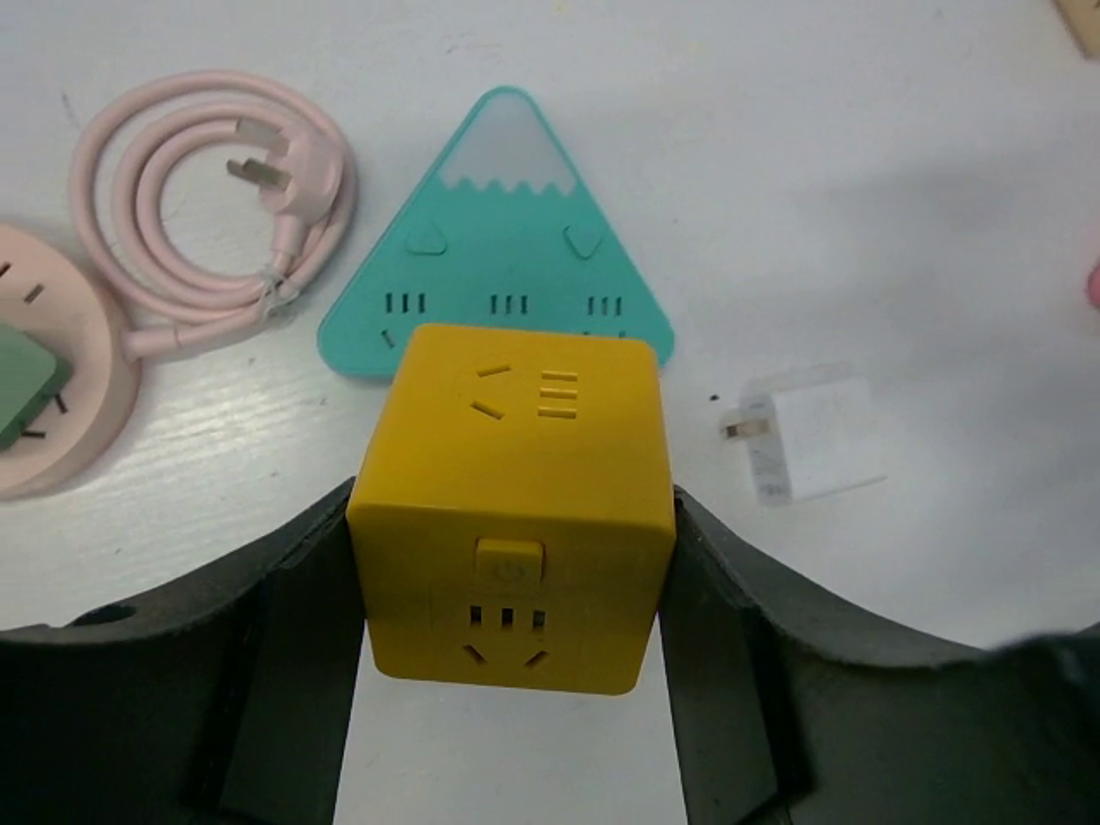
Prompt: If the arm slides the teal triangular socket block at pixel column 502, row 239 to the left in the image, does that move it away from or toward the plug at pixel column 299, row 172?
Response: Toward

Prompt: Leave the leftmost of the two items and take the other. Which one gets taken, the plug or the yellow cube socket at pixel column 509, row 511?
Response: The yellow cube socket

